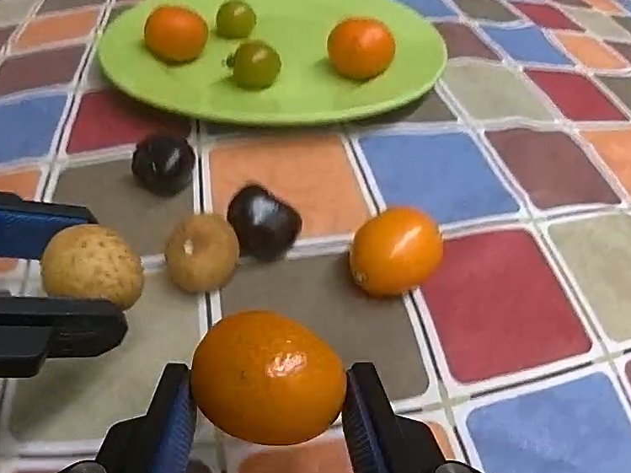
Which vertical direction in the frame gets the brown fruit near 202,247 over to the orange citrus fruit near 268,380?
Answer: down
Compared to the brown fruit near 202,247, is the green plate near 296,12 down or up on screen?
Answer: up
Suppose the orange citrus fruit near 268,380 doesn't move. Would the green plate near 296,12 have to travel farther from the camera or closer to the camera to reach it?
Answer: closer
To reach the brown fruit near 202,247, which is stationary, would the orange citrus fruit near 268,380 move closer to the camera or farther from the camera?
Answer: farther
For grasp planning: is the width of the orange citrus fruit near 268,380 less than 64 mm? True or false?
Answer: true
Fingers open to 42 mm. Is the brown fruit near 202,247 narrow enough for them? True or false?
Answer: true
